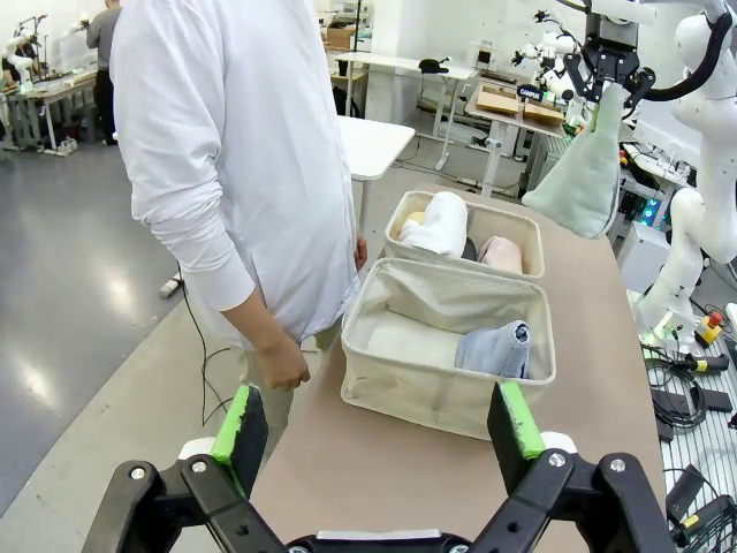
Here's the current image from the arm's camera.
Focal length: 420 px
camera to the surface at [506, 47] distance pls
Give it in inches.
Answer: around 149 inches
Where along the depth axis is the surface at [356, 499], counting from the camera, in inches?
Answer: around 19 inches
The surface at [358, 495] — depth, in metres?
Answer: around 0.48 metres
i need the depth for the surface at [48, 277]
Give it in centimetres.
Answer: around 196 centimetres
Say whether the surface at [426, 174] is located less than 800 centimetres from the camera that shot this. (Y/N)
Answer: Y
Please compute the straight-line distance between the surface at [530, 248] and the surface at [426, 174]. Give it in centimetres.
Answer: around 279 centimetres
